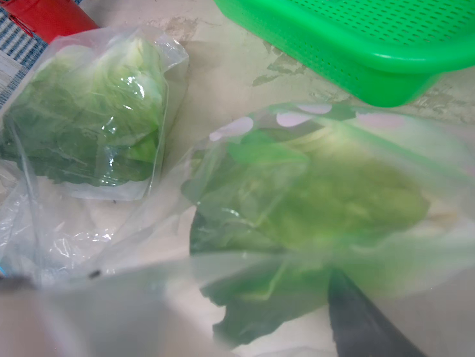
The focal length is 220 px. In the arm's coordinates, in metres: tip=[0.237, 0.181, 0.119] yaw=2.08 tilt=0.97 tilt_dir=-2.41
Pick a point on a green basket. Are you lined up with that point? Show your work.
Green basket: at (380, 29)
Spot straight below the gripper: (286, 283)
Gap right in the picture ≈ 0.129 m
Gap up in the picture ≈ 0.243 m
Picture right, in the arm's axes = (cos(yaw), sin(yaw)) = (cos(2.08), sin(2.08)) = (-0.487, 0.873)
Picture up, in the arm's axes = (-sin(yaw), cos(yaw)) = (-0.873, -0.487)
Move = gap right × picture right + gap up × picture up = 0.129 × (-0.487, 0.873) + 0.243 × (-0.873, -0.487) = (-0.275, -0.006) m
Target = tip + move = (0.237, 0.181) + (-0.275, -0.006) = (-0.038, 0.175) m
Distance to move = √((-0.275)² + (-0.006)²) = 0.275 m
Lined up (within 0.02 m)? 0.275 ≥ 0.02, so no
